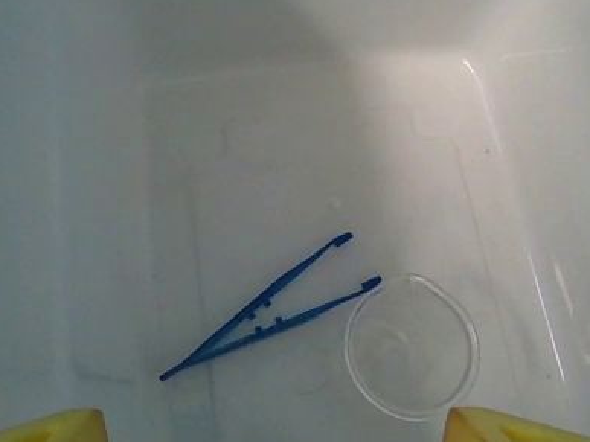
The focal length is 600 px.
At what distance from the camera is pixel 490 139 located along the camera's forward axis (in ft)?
1.035

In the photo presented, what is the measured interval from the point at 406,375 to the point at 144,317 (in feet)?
0.388

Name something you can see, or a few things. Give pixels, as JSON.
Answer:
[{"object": "round glass beaker", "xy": [412, 345]}]

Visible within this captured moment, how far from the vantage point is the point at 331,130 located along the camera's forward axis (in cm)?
30.6

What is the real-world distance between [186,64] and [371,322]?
153 millimetres

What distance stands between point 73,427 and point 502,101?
0.937ft

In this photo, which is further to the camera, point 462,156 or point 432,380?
point 462,156

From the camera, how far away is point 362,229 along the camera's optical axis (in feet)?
0.953

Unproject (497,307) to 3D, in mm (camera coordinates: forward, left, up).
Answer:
(285, -95, -40)

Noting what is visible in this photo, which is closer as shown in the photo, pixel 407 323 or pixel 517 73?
pixel 407 323

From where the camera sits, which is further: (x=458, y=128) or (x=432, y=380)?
(x=458, y=128)

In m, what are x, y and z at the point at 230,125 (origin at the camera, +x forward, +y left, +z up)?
(0.300, 0.033, 0.048)

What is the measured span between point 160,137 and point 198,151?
0.020 metres

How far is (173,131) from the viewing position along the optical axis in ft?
0.965

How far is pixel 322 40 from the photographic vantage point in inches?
11.74

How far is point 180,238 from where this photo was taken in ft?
0.913

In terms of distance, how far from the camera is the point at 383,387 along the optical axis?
26.6 centimetres

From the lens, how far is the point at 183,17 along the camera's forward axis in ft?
0.849
